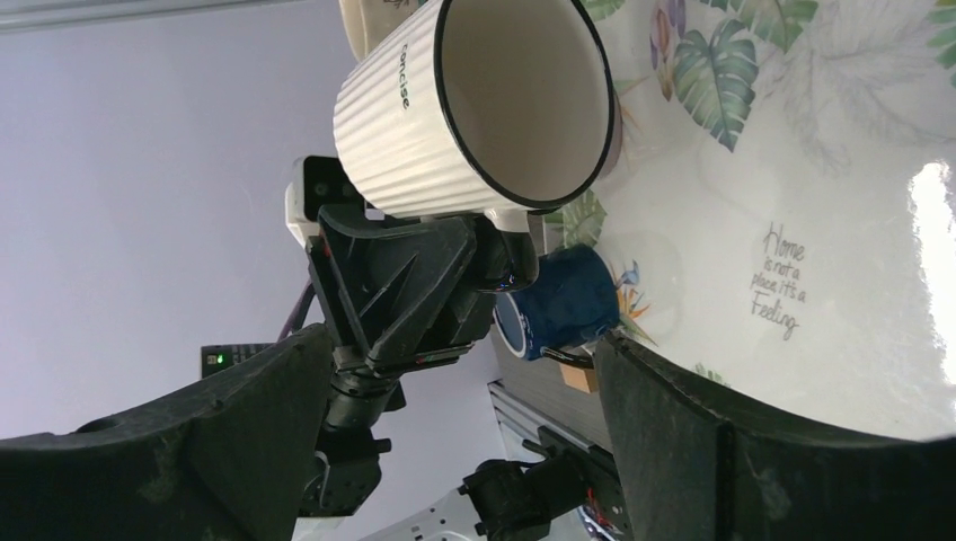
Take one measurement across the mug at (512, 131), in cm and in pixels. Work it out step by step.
Actual span ~ 9.4 cm
Edges: (389, 35), (585, 189)
Span in the image = sqrt((585 - 389)**2 + (189 - 35)**2) = 249 px
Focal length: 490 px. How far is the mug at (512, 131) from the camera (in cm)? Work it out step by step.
Distance = focal length * actual span / span in the image = 490 * 9.4 / 249 = 18.5 cm
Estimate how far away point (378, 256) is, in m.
0.25
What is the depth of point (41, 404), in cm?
67.3
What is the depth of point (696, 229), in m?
0.30
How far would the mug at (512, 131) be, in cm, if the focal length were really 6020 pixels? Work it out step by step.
Distance = focal length * actual span / span in the image = 6020 * 9.4 / 249 = 227.3 cm
